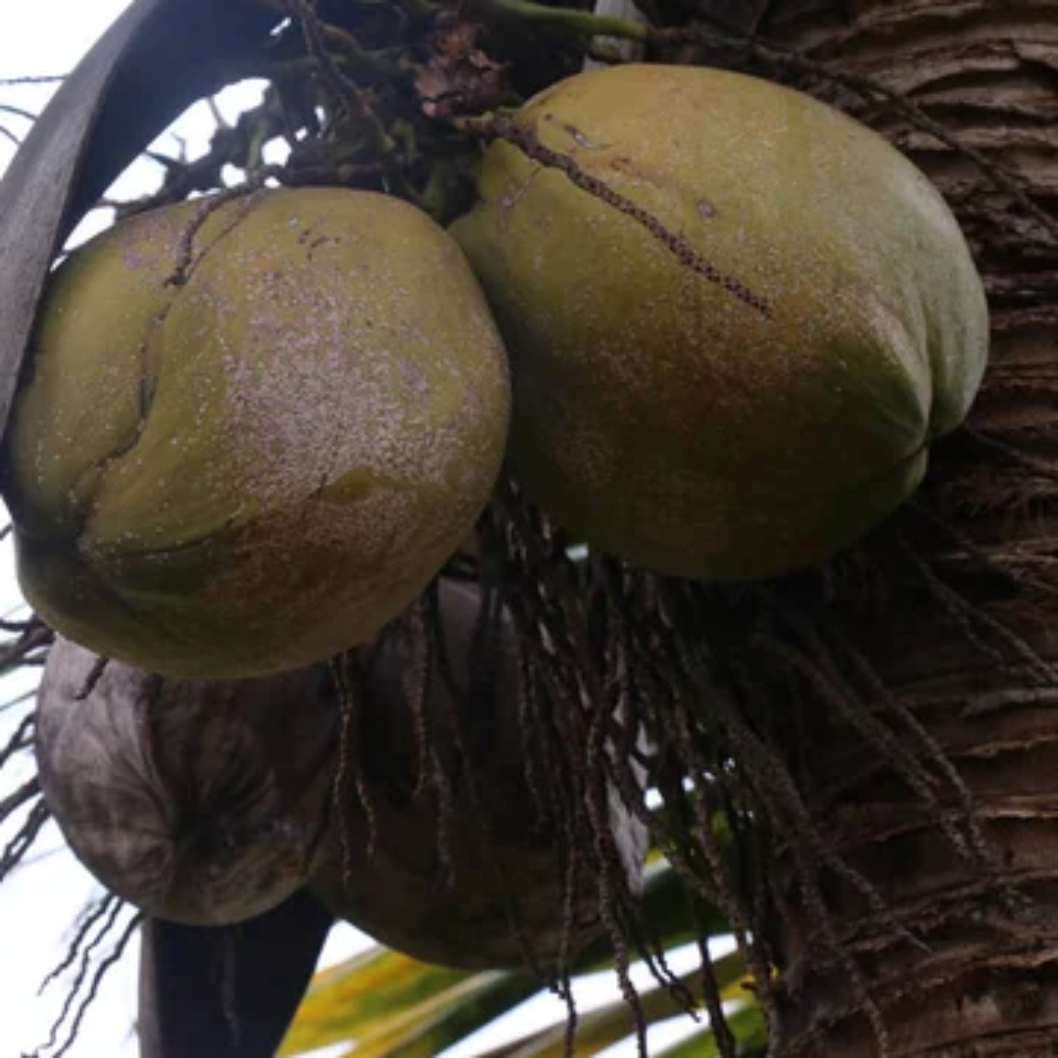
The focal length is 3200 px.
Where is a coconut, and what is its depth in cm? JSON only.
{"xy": [718, 318], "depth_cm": 133.9}
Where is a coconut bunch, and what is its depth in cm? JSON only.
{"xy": [392, 374], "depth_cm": 131.2}
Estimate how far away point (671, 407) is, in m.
1.345
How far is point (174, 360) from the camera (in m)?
1.318
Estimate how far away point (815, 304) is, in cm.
135.1
